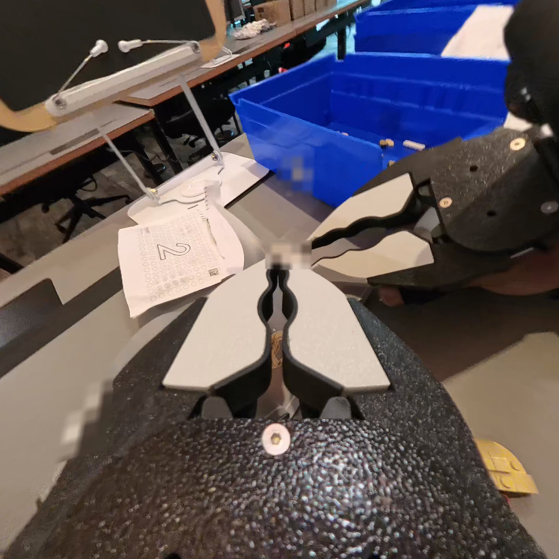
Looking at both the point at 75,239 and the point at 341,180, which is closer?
the point at 341,180

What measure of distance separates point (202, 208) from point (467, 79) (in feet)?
1.229

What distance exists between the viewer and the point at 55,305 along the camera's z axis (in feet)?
0.991

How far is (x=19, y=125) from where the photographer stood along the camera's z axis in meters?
0.275

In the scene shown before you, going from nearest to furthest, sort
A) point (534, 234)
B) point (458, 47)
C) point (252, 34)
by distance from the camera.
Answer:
point (534, 234)
point (458, 47)
point (252, 34)

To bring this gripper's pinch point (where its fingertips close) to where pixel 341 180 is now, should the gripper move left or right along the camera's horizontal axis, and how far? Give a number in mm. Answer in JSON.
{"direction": "right", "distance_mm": 70}

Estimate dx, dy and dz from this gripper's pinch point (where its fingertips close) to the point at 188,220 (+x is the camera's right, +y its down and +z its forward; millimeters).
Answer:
(-136, -78, 208)

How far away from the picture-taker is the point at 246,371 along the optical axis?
6.7 centimetres

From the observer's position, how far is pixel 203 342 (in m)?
0.075

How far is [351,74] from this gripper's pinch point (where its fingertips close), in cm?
42.8

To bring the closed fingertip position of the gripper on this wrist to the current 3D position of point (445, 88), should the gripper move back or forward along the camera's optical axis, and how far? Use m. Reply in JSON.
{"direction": "forward", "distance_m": 0.156}

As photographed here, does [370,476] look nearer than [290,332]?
Yes

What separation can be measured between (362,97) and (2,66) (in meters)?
0.462

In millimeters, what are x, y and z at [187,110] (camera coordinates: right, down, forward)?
(-637, -1174, 1626)

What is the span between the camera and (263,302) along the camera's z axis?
9.6 cm

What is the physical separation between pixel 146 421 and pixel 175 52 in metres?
0.438

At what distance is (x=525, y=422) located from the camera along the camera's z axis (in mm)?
154

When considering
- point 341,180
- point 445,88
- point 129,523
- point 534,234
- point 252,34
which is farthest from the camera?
point 252,34

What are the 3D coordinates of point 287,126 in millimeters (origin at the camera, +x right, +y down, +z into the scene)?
(9, -181, 277)

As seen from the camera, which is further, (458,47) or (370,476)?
(458,47)

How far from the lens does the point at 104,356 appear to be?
0.243 m

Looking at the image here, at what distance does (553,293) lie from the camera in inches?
7.69

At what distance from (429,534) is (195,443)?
43 millimetres

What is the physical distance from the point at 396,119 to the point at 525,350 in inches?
14.04

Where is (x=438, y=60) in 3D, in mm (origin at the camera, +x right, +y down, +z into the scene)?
(198, -273, 292)

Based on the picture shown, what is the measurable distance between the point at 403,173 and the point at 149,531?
200mm

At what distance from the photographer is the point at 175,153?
2183 mm
